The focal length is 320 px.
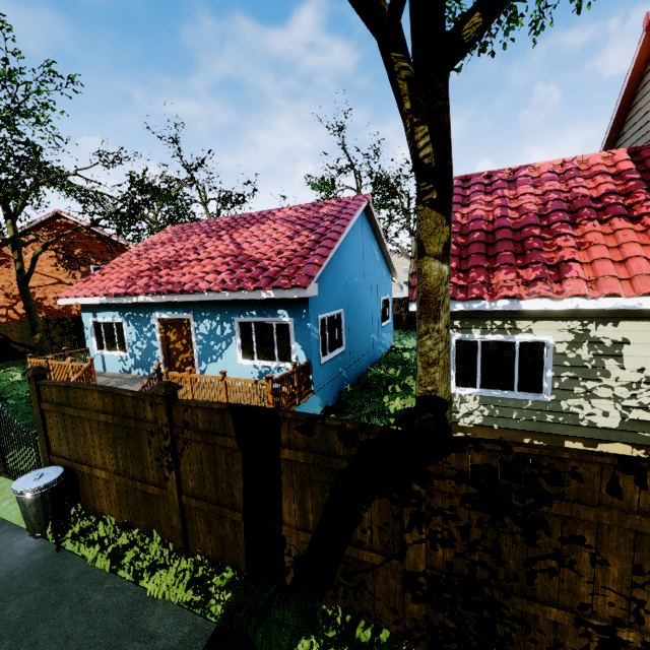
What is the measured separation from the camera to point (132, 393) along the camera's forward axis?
4.78 m

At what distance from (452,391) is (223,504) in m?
5.51

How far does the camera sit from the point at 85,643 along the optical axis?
3.73 metres

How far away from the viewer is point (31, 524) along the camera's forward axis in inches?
209

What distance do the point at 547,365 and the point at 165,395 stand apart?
7.23 m

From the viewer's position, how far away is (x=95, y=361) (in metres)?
12.8

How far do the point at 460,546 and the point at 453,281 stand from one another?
17.0 feet

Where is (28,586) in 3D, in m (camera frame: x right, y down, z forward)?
(-4.10, 3.62, 4.50)

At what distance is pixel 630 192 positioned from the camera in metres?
7.09

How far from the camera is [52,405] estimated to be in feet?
18.8

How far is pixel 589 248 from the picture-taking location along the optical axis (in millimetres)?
6516

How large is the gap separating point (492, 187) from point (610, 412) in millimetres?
6046

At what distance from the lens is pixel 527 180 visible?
8.38 metres

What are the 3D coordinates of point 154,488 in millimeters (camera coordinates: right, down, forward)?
(-2564, 2457, 4898)

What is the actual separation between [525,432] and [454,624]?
5013 millimetres

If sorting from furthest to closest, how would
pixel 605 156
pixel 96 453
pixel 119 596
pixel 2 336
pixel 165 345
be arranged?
pixel 2 336 → pixel 165 345 → pixel 605 156 → pixel 96 453 → pixel 119 596

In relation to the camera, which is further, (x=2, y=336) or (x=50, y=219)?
(x=50, y=219)

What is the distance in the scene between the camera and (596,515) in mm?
2609

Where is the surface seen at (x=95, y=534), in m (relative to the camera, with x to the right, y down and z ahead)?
(-3.70, 3.39, 5.25)

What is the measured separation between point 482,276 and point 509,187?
3.43 m

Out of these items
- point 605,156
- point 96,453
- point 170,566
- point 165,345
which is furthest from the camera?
point 165,345

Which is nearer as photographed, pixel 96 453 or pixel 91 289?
pixel 96 453

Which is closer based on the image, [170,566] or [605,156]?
[170,566]
